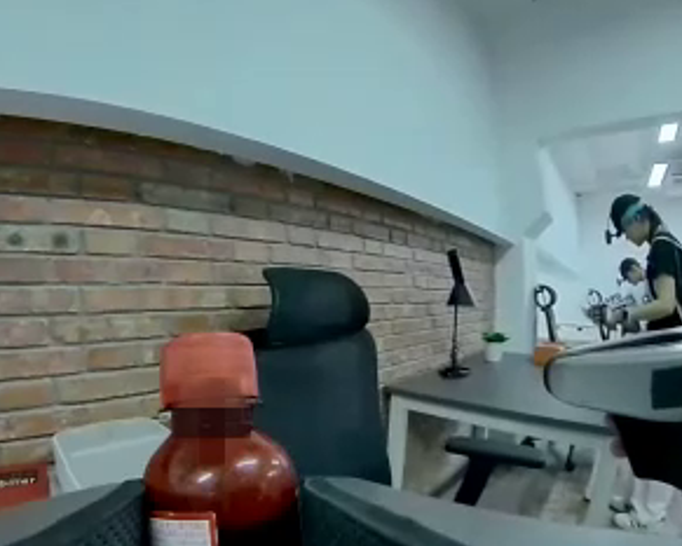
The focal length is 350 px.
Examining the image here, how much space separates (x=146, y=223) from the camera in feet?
2.102

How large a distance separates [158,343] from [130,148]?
41.5cm

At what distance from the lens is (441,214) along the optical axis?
59.43 inches

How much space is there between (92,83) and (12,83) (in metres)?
0.128

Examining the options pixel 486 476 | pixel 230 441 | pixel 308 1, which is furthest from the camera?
pixel 308 1

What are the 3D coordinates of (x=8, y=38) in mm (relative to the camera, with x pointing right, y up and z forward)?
(-458, 387, 332)

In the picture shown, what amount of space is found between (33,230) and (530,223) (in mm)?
2489

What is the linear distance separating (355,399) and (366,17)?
3.991 ft

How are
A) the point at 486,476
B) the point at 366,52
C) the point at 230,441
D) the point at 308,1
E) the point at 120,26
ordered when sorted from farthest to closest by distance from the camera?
the point at 366,52 → the point at 308,1 → the point at 486,476 → the point at 120,26 → the point at 230,441

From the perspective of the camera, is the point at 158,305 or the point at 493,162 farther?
the point at 493,162

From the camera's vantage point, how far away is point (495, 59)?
2.382 meters

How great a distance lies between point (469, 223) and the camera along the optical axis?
5.589 feet

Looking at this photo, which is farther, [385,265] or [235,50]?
[385,265]

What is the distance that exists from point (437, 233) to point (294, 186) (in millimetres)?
901

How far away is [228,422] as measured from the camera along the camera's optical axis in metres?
0.084

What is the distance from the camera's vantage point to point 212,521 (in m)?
0.070

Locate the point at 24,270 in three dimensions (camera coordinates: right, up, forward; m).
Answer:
(-0.530, 0.018, 0.445)

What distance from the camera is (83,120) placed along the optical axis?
19.57 inches

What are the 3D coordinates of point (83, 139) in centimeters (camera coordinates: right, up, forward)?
(-47.1, 27.8, 54.3)

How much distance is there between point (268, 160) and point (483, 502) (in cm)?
190.4

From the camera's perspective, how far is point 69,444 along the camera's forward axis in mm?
404

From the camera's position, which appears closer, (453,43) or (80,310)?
(80,310)

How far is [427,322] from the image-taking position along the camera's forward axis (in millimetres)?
1563
